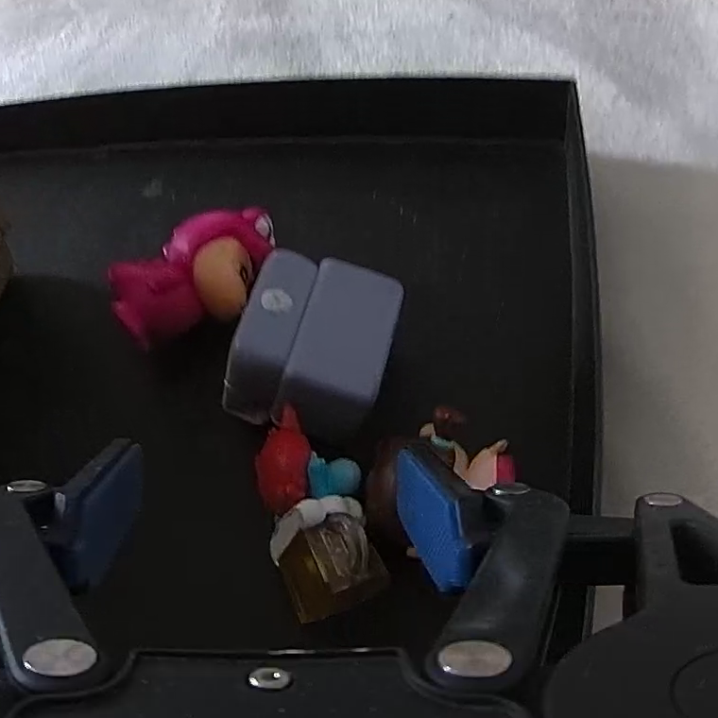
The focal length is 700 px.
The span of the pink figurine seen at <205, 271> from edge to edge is 34 mm.
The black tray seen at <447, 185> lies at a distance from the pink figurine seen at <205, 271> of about 109 mm.
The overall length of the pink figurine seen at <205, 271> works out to 61 mm.
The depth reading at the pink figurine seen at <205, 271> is 241 mm.
